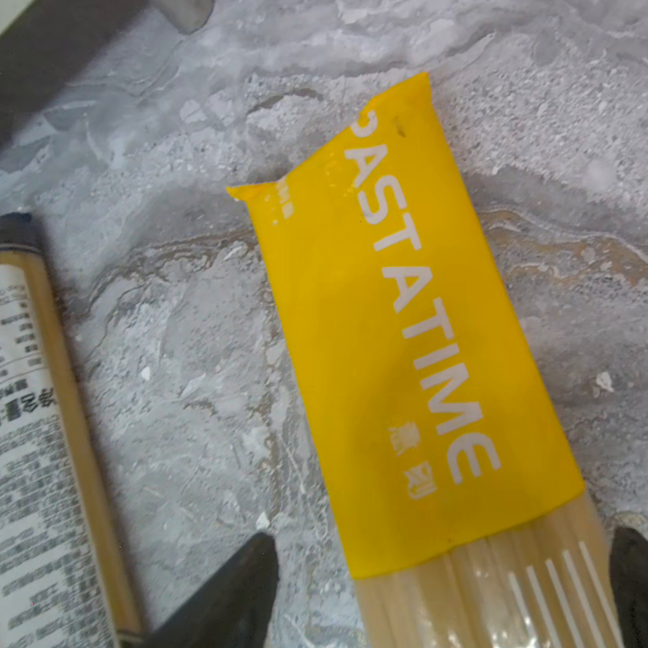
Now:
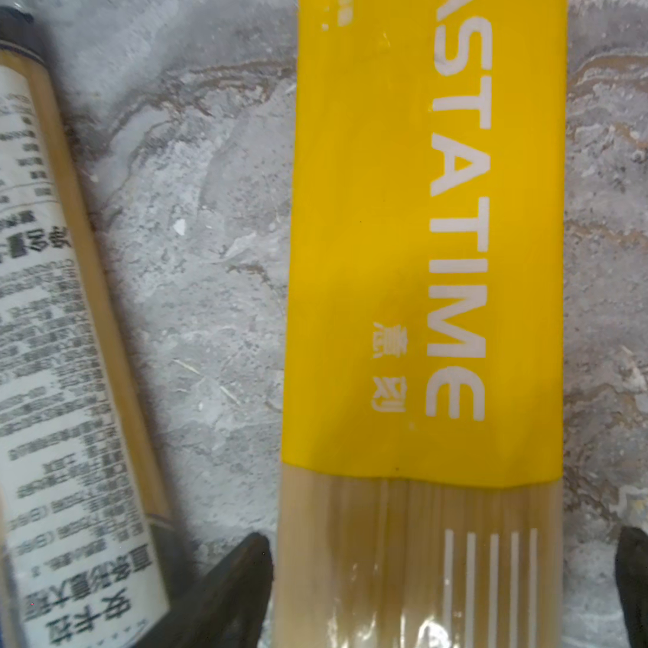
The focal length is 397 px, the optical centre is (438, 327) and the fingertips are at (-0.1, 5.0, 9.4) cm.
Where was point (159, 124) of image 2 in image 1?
[128, 291]
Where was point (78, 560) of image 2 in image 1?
out of view
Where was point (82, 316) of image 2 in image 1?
[65, 462]
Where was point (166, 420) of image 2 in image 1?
[137, 541]
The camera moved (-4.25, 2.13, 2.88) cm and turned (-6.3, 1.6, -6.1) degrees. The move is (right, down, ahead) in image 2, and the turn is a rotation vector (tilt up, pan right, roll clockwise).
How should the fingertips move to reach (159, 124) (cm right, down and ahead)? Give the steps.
Match in image 1: (128, 291)
Lens distortion: small, but non-square pixels can throw off triangulation
Depth ≈ 15.6 cm
Right of the camera ≈ -11.0 cm
Down from the camera ≈ -7.5 cm
From the fingertips = (right, down, depth) − fingertips = (-11.0, -7.5, 15.6) − (-0.1, 5.0, 9.4) = (-10.9, -12.5, 6.2) cm
Between the fingers? no
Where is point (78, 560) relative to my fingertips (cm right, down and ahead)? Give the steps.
Match in image 1: out of view, so can't triangulate
Depth ≈ 12.5 cm
Right of the camera ≈ -11.4 cm
Down from the camera ≈ 6.9 cm
From the fingertips = (right, down, depth) − fingertips = (-11.4, 6.9, 12.5) − (-0.1, 5.0, 9.4) = (-11.3, 1.9, 3.1) cm
Between the fingers? no
